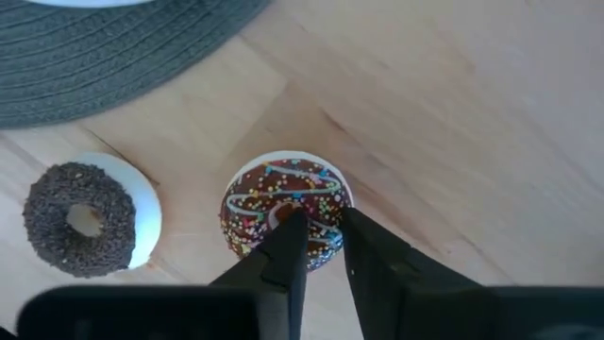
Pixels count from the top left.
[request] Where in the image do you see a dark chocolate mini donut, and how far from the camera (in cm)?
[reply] <81, 219>, 12 cm
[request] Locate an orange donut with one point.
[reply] Orange donut not found.
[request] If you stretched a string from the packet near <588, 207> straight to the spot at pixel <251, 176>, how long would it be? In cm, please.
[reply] No packet in view.
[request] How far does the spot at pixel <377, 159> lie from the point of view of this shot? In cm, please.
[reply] 12
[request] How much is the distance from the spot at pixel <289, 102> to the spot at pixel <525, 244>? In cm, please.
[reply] 12
